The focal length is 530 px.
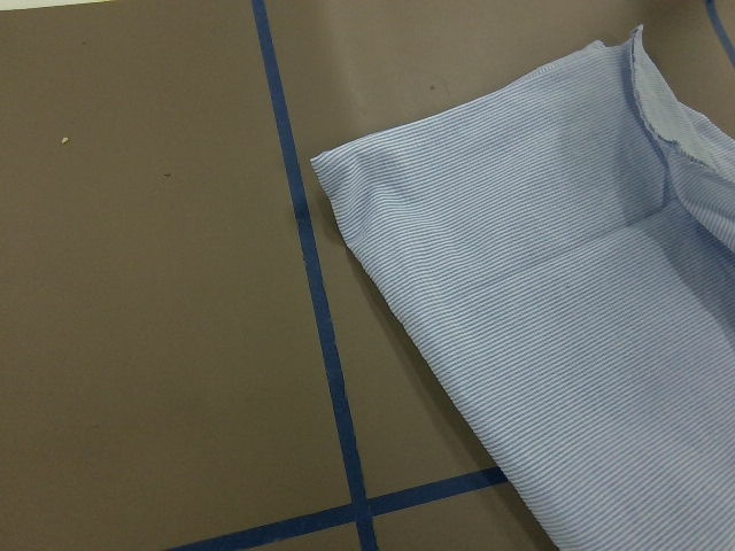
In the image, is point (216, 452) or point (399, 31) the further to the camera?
point (399, 31)

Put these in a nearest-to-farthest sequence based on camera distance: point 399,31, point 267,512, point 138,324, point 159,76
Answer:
point 267,512, point 138,324, point 159,76, point 399,31

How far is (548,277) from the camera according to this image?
1.215ft

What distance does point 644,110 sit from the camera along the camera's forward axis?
16.87 inches

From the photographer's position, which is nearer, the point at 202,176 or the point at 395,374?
the point at 395,374

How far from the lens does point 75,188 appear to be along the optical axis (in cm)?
35.9

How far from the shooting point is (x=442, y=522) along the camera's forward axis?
31.2cm

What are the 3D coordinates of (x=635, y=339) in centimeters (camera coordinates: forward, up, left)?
(36.0, -4.1, -18.0)

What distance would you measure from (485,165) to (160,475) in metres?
0.299

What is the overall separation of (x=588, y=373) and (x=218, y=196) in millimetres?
274

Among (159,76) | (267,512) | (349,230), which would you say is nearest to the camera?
(267,512)

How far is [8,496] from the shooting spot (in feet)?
0.969

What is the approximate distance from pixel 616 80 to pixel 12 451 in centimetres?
50.1

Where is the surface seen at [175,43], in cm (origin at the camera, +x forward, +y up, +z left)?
(40.7, 18.0, 14.7)

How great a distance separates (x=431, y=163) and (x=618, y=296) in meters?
0.161

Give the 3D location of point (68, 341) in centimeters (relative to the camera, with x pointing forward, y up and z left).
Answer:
(32.6, -3.8, 18.3)

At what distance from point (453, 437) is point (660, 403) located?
5.41 inches

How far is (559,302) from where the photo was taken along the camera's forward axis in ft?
1.196

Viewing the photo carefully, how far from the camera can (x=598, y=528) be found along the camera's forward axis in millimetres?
303

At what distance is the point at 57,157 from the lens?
366 mm

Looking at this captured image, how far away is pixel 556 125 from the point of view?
41.6 cm

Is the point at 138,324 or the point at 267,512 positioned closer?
the point at 267,512

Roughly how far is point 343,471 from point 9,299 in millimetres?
233
